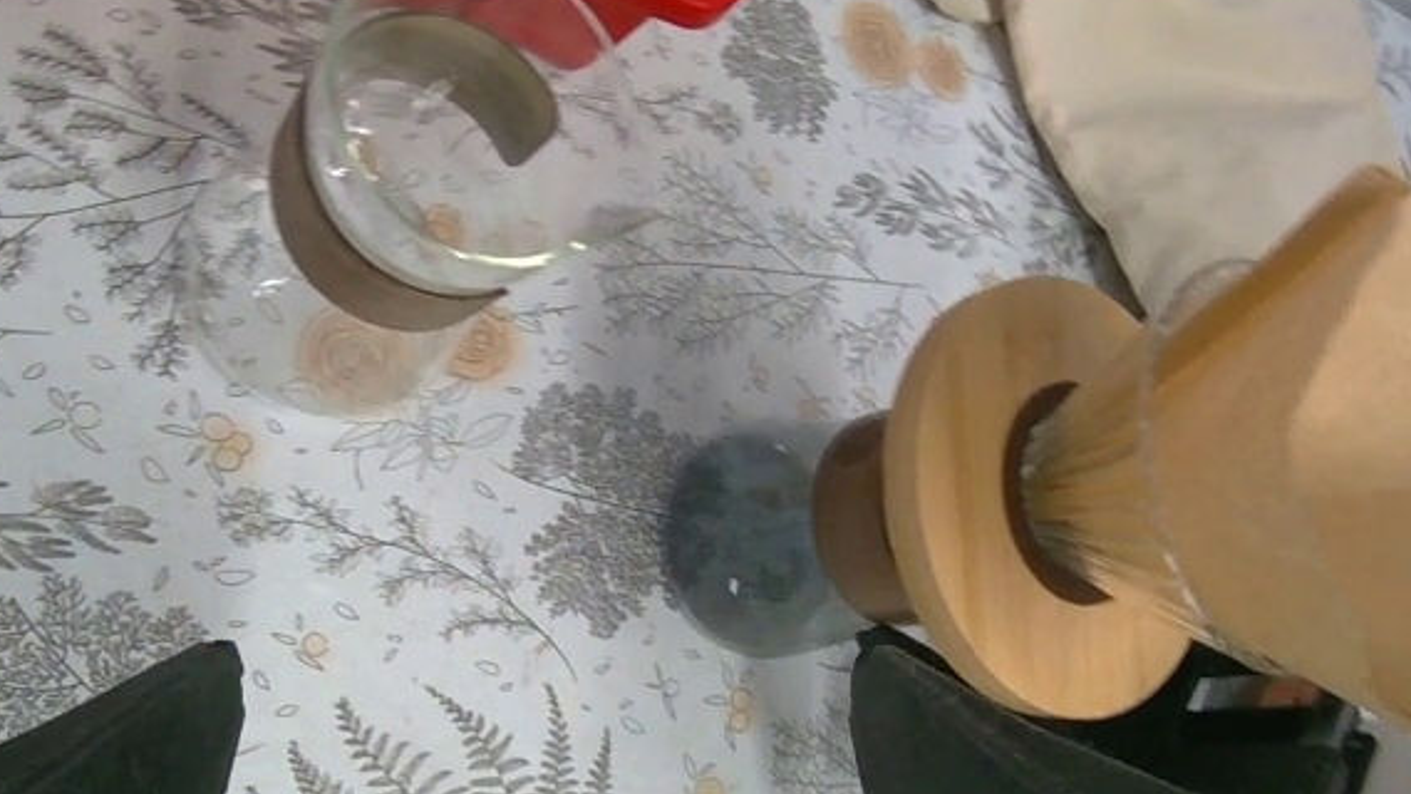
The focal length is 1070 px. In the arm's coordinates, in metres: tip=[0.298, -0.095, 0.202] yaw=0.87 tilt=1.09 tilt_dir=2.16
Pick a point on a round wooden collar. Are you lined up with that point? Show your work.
Round wooden collar: at (1057, 648)
Spot straight below the gripper: (254, 678)
Error right in the image: about 0.174 m
Error up in the image: about 0.007 m
Image right, in the arm's axes = (cos(yaw), sin(yaw)) = (cos(0.87), sin(0.87)) = (0.645, 0.764)
Image up, in the arm's axes = (-sin(yaw), cos(yaw)) = (-0.764, 0.645)
Move = error right * image right + error up * image up = 0.174 * (0.645, 0.764) + 0.007 * (-0.764, 0.645) = (0.107, 0.137) m
Target = tip + move = (0.298, -0.095) + (0.107, 0.137) = (0.405, 0.042) m
Length of the move = sqrt(0.107^2 + 0.137^2) = 0.174 m
Lined up (within 0.02 m)? 0.174 >= 0.02, so no
